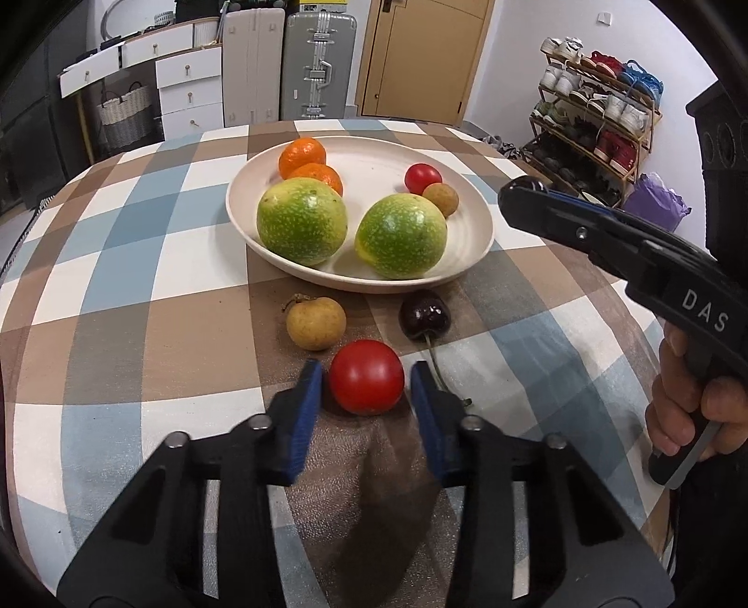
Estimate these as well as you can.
Q1. What's the actual width across the red tomato located at x=367, y=376? Give it in inches.
A1. 1.2 inches

Q2. The white plate located at x=372, y=167 and the brownish fruit located at x=442, y=195: which of them is farther from the lens?
A2. the white plate

Q3. Looking at this photo, what's the depth of the red tomato located at x=367, y=376? Give it in inches.
A3. 4.1 inches

